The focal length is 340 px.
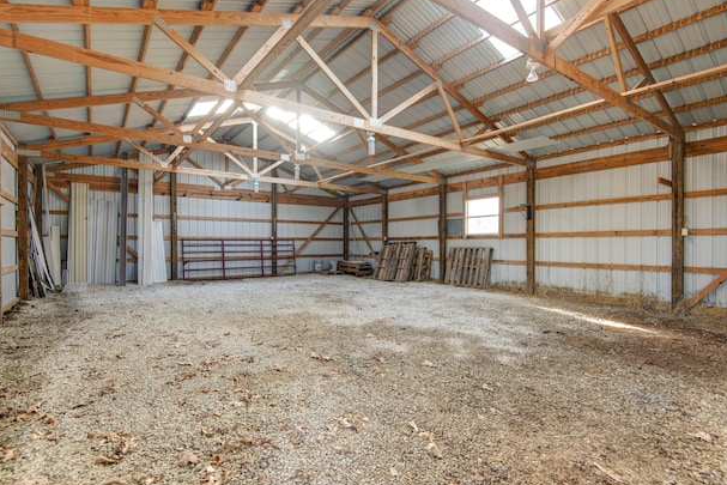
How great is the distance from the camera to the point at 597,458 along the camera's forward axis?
2.20 meters

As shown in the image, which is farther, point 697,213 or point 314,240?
point 314,240

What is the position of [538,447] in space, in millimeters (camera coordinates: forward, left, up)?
(2288, -1182, -1390)

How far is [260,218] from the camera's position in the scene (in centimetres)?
1437

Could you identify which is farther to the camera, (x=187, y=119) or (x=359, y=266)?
(x=359, y=266)

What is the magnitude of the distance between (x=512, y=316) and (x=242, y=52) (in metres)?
7.12

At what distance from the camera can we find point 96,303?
284 inches

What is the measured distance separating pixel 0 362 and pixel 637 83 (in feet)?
33.9

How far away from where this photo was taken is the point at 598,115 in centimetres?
755

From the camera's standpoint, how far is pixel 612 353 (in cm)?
427

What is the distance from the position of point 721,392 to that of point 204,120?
871cm

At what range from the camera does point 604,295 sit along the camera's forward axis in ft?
26.8

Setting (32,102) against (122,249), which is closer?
(32,102)

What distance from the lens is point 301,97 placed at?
984cm

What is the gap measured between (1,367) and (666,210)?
11189 mm

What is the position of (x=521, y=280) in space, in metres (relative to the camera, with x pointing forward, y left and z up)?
(9.85, -4.57, -1.12)

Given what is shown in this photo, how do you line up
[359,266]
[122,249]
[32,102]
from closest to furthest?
[32,102] < [122,249] < [359,266]

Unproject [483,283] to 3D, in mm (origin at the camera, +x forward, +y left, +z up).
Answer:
(10450, -3679, -1267)

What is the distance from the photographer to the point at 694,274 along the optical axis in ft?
22.5

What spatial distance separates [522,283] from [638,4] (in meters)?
6.65

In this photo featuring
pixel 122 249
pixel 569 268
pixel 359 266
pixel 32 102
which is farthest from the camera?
pixel 359 266

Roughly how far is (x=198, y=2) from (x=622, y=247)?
374 inches

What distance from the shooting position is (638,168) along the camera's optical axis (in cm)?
771
